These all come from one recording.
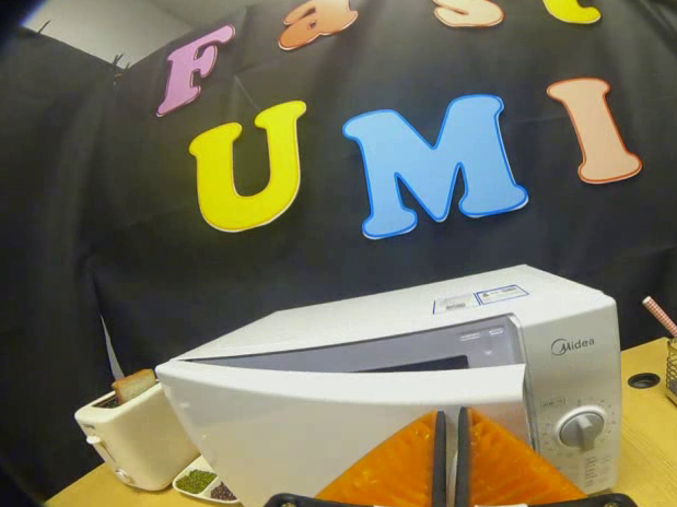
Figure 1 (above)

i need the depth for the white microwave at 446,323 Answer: About 9.3 inches from the camera.
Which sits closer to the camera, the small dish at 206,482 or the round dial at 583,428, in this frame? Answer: The round dial is in front.
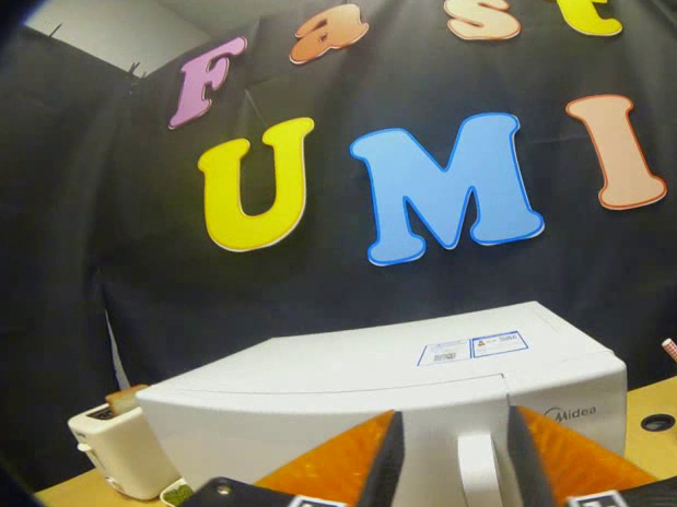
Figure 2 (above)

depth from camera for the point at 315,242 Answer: About 27.9 inches.
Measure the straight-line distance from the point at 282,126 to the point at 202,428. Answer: My estimate is 28.2 inches.
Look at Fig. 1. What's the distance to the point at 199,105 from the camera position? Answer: It's 33.3 inches away.
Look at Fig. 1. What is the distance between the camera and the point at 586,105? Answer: That's 22.0 inches.
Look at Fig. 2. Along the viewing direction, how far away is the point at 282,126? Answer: Somewhere near 30.5 inches.
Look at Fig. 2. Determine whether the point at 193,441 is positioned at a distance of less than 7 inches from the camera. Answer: No.
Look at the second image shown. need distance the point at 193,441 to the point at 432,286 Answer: Around 19.4 inches.
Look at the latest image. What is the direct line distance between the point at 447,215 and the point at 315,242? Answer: 10.3 inches or so.
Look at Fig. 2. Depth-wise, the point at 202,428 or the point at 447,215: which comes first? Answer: Should be the point at 202,428.
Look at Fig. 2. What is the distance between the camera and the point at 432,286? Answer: It's about 24.3 inches away.
